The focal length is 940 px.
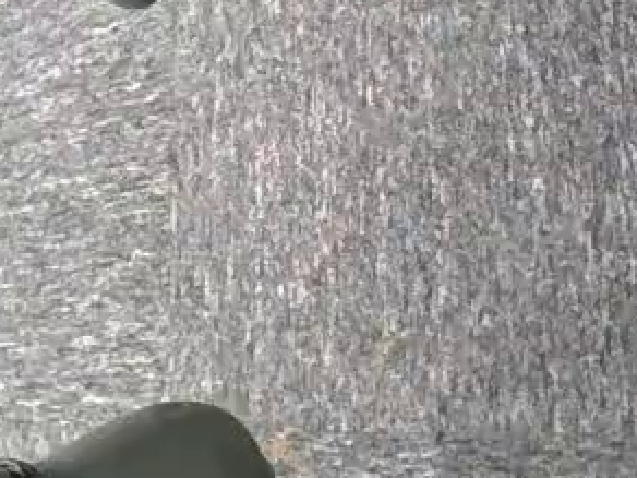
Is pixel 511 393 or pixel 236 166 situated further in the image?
pixel 236 166

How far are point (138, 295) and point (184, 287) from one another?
2.13 inches

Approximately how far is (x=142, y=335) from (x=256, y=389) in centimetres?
13.2

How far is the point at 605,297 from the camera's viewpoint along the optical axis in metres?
0.597

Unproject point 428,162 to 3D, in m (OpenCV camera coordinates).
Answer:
(0.079, -0.056, 0.681)

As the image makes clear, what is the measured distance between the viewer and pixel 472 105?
2.189ft

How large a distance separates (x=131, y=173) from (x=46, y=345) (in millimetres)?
185

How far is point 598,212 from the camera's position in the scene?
0.606m

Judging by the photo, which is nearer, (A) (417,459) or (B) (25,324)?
(A) (417,459)

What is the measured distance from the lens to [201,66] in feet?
2.674

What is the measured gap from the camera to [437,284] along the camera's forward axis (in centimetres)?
66.4

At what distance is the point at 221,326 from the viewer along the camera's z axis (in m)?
0.766

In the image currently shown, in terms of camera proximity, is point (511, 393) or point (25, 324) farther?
point (25, 324)

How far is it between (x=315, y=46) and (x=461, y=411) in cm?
30.8

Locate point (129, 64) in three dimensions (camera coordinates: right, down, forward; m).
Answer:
(-0.178, -0.164, 0.865)

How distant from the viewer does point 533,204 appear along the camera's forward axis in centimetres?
63.3

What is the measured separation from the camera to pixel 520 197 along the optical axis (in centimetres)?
63.9

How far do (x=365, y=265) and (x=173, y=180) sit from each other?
0.213 metres

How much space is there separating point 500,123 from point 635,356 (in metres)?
0.180

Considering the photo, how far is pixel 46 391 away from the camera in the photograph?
2.853ft

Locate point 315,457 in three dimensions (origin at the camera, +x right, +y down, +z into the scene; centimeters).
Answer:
(-0.4, 16.1, 70.4)
